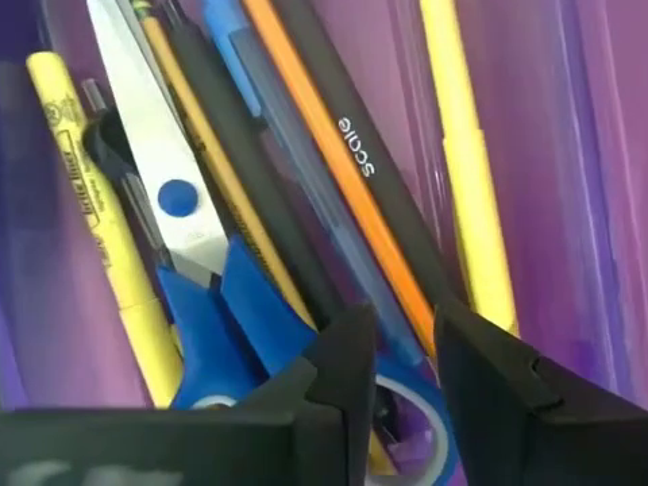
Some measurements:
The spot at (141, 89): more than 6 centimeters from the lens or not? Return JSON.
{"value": true}

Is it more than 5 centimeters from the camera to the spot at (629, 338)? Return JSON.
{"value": true}

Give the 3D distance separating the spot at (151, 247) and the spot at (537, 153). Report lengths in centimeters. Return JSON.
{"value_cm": 11.0}

